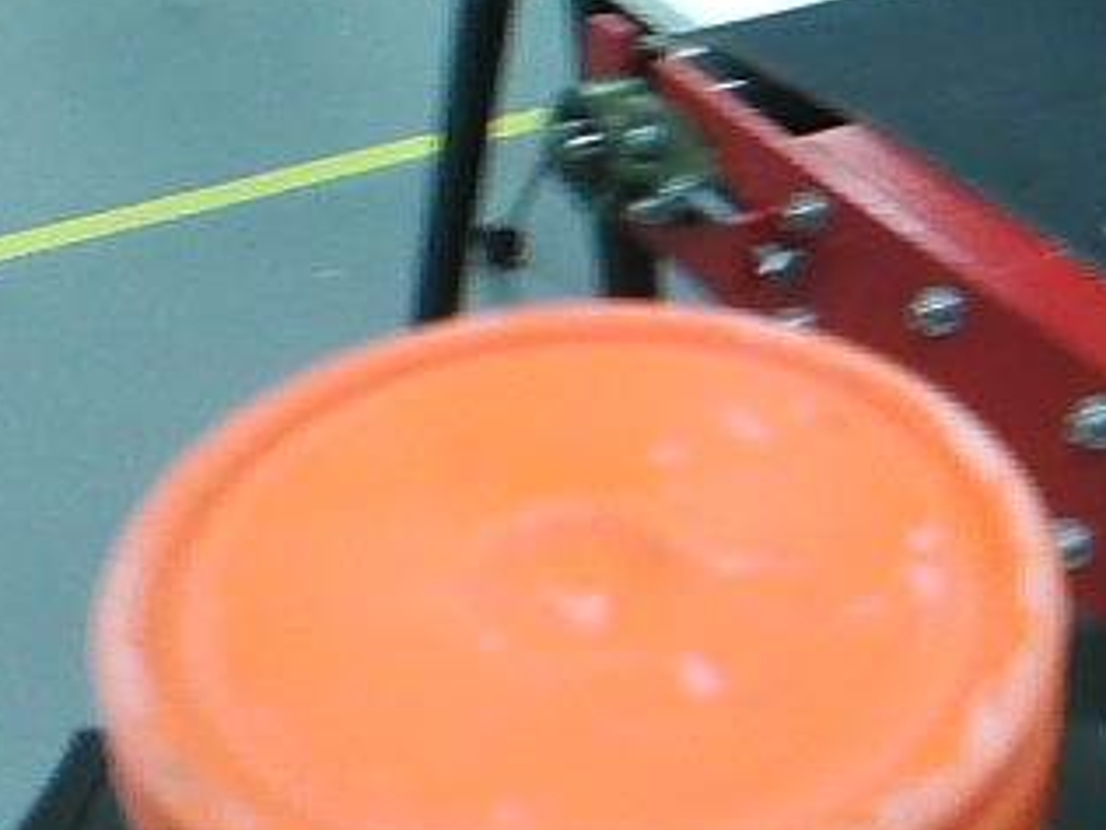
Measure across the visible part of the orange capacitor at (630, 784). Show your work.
True span ≈ 4.3 cm
Opposite edges: (117, 784), (1055, 784)
Apparent span = 1055 − 117 = 938 px
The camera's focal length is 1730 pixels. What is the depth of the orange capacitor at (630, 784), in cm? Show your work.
Distance from the camera = focal length × true span ÷ apparent span = 1730 × 4.3 ÷ 938 = 7.9 cm
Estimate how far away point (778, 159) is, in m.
0.767
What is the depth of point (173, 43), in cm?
294.5
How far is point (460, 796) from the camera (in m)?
0.073
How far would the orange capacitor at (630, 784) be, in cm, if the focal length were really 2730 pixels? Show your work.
Distance from the camera = focal length × true span ÷ apparent span = 2730 × 4.3 ÷ 938 = 12.5 cm
